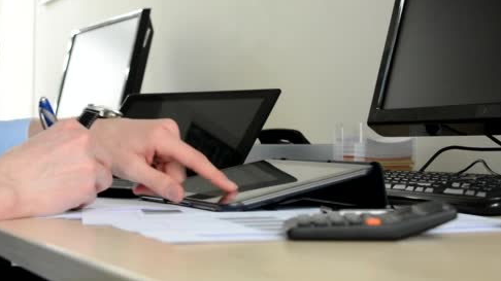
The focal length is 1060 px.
the tablet computer at (266, 184) observed depth	1.1m
depth offset pixel (59, 184) relative to the calculator at (370, 223)	0.2m
direct distance the calculator at (370, 223)–pixel (438, 59)	0.5m
depth order the computer monitor at (105, 63) vs pixel (375, 201) - farther	the computer monitor at (105, 63)
the wristwatch at (96, 114) depth (from camera)	1.3m
depth reading for pixel (425, 164)	1.6m
sensor-to-pixel (438, 59) distance	1.4m
